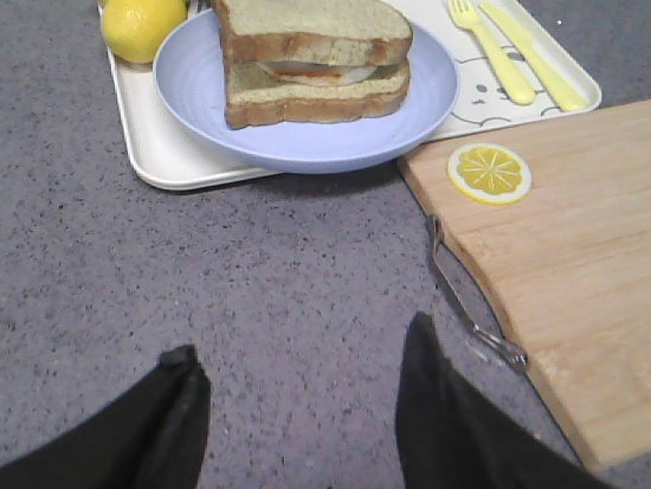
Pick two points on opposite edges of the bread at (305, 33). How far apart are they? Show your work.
Physical size ≈ 13.6 cm
Opposite edges: (221, 33), (411, 33)
Size in the image = 411 - 221 = 190 px
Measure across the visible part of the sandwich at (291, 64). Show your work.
Physical size ≈ 14.1 cm
Opposite edges: (224, 64), (408, 64)
Size in the image = 408 - 224 = 184 px
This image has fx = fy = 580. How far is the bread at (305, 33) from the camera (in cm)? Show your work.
Distance = focal length · physical size / size in the image = 580 · 13.6 / 190 = 41.5 cm
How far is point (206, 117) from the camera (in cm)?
42.8
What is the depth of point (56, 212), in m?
0.377
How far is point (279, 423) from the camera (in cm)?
30.8
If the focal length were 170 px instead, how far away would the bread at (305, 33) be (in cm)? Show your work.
Distance = focal length · physical size / size in the image = 170 · 13.6 / 190 = 12.2 cm
